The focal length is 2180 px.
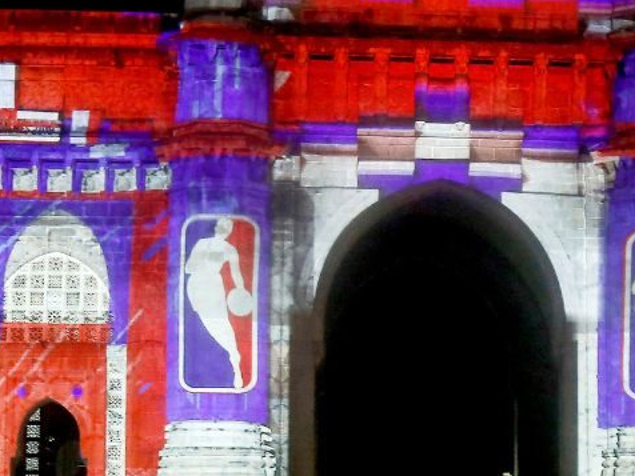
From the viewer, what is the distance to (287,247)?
40.2 meters

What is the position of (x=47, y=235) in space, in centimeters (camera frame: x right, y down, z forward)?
(-503, -6, 4112)

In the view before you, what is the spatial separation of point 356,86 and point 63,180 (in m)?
5.75

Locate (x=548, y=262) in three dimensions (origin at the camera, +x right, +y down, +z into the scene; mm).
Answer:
(4314, 452, 40532)

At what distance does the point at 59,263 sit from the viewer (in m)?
41.2

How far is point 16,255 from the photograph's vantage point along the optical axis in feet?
135

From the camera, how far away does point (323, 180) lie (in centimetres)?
4048

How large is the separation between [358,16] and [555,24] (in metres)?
3.75

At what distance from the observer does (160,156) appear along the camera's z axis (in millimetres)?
40385

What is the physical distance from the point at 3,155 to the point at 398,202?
24.2 feet

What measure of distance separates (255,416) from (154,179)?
5191 mm

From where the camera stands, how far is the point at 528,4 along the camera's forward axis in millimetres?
41189

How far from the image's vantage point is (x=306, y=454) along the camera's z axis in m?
40.2

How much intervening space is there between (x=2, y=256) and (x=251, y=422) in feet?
19.7

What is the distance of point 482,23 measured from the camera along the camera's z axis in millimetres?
40796

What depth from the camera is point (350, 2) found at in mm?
40919

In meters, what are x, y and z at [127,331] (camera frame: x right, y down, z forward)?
(-3.51, 1.73, 40.83)

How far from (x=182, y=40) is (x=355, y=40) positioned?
324 cm
